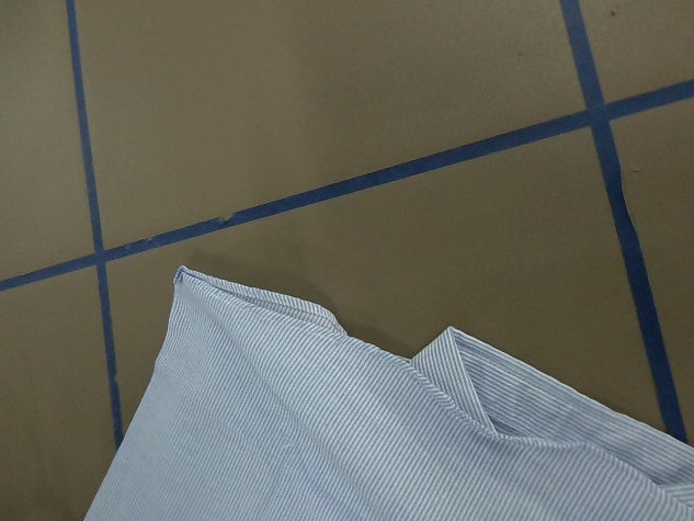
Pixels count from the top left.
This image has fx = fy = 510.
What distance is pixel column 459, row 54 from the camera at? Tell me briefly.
Approximately 0.326m.

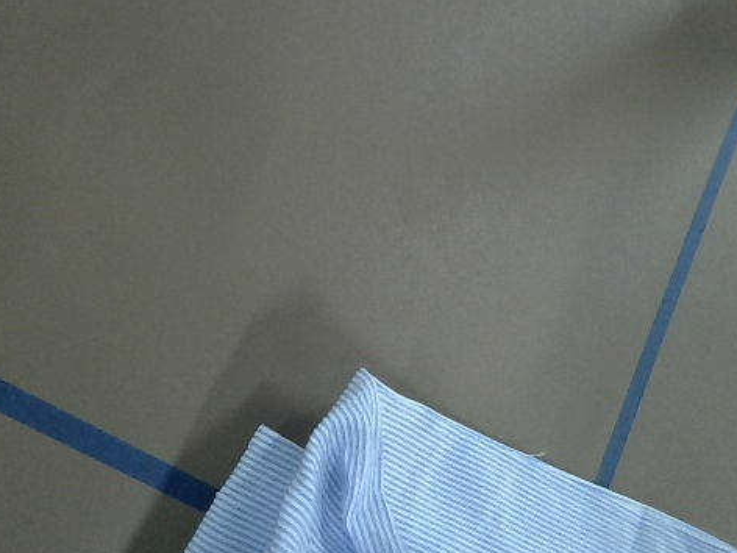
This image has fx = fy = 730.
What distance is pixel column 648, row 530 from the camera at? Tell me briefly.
Approximately 0.366m.

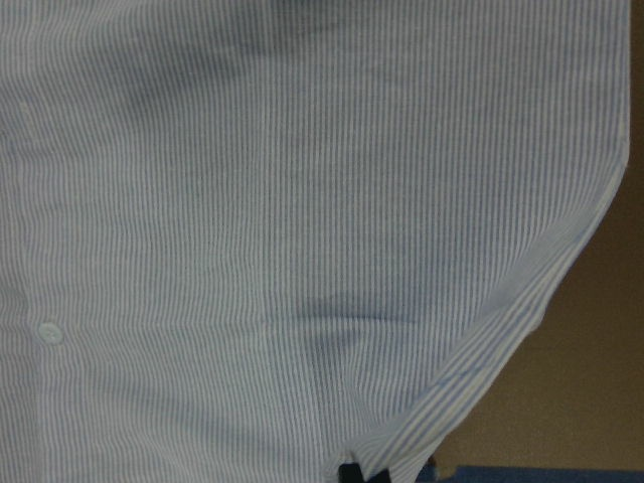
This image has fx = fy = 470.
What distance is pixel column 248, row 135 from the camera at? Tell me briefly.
Approximately 0.212m.

